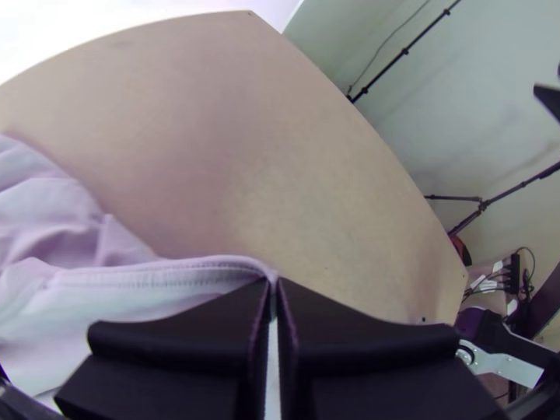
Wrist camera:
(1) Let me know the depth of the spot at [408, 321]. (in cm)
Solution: Estimated at 35.2 cm.
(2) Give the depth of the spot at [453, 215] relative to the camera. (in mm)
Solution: Its depth is about 1727 mm.
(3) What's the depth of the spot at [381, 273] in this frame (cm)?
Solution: The depth is 35.6 cm.
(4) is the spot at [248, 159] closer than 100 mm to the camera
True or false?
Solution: false
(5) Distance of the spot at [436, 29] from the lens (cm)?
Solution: Somewhere near 107.3 cm.
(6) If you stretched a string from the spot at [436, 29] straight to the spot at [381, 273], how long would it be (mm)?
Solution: Best guess: 1524 mm.
